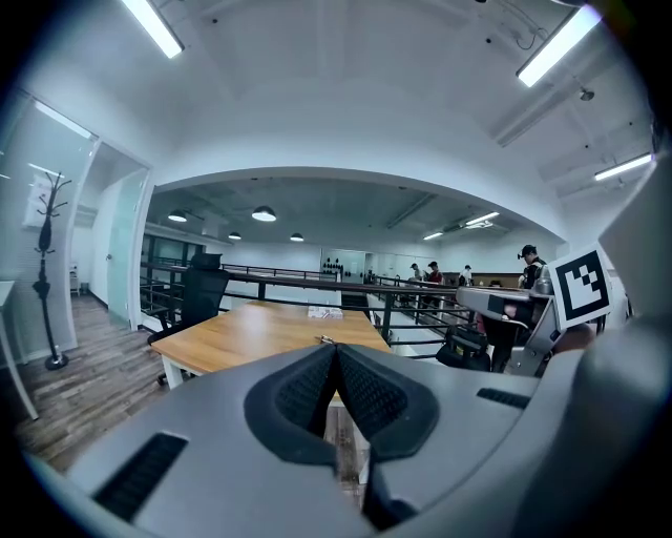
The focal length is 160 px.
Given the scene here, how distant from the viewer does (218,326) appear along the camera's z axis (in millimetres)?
738

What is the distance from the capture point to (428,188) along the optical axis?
175.8 centimetres

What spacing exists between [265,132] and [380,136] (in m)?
1.482

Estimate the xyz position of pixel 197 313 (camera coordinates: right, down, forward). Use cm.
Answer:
(-140.3, 46.0, 126.2)

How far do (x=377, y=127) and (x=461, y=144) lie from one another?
1.337 meters

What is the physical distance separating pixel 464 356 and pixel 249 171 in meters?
2.949

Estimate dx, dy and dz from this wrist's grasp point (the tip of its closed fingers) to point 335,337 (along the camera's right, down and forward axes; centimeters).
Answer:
(-2.0, 33.2, 72.3)

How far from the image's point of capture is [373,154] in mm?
1606

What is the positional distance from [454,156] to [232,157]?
9.722ft

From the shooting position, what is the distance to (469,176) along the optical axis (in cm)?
164.3

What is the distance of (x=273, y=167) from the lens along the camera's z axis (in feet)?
5.172

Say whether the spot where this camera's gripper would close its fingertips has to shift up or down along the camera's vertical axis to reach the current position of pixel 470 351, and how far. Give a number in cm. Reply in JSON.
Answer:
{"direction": "down", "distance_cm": 63.4}

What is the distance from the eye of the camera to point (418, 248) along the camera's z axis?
20.480 feet

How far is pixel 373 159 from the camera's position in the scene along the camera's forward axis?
5.264 feet

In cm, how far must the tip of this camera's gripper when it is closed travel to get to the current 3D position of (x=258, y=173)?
222.9

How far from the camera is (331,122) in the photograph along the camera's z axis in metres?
1.607

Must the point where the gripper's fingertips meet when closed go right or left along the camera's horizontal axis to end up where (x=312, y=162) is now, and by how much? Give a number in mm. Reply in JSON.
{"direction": "left", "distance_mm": 291}

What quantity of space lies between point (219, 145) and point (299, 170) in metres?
1.321

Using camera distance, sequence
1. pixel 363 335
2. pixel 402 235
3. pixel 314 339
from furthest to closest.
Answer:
pixel 402 235 > pixel 363 335 > pixel 314 339

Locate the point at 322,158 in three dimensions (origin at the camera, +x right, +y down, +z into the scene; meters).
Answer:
(-0.167, -1.247, 1.588)

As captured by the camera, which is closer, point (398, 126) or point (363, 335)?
point (363, 335)

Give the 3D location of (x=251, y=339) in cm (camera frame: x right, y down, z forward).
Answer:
(-41.3, 34.6, 67.1)

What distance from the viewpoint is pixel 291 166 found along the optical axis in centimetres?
157.7

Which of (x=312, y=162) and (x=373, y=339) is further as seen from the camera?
(x=312, y=162)

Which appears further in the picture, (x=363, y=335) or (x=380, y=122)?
(x=380, y=122)

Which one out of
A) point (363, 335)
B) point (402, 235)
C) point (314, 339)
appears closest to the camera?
point (314, 339)

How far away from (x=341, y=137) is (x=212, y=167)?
170.9cm
